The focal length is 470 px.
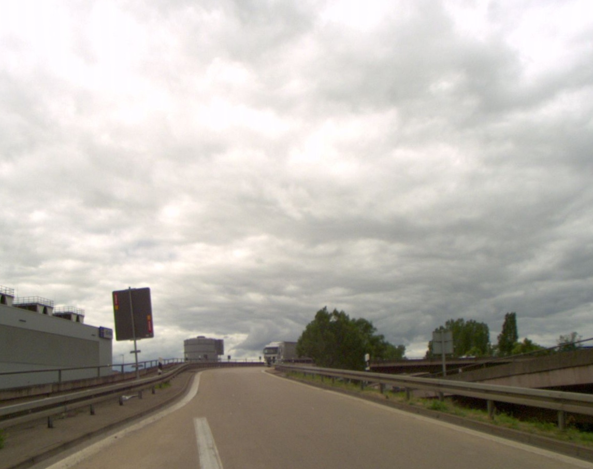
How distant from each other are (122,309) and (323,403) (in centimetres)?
722

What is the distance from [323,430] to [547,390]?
50.6 ft

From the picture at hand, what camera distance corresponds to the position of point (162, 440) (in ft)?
26.7

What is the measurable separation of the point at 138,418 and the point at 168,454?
3.68 meters

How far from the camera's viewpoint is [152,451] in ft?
23.6

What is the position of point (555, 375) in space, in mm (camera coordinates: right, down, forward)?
(9837, 5479, 18946)

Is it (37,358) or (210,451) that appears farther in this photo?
(37,358)

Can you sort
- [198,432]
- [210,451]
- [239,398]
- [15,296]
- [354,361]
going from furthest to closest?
[15,296] → [354,361] → [239,398] → [198,432] → [210,451]

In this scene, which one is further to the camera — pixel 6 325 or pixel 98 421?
pixel 6 325

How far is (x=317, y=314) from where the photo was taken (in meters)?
42.1

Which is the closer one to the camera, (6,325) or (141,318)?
(141,318)

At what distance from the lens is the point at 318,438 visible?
874cm

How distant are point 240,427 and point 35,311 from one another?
66.5m

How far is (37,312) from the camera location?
213 ft

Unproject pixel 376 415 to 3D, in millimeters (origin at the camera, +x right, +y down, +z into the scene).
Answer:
(2124, 4753, 12222)

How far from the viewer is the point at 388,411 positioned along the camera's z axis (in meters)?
13.0

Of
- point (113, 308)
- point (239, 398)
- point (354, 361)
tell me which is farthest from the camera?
point (354, 361)

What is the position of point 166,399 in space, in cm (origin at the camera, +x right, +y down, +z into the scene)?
(-435, 533, 1454)

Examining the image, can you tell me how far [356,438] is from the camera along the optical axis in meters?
8.77

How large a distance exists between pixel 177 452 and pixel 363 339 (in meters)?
35.2

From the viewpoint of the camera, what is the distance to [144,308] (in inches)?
564

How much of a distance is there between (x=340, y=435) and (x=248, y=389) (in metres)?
11.8

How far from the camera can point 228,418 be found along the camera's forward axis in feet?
36.7
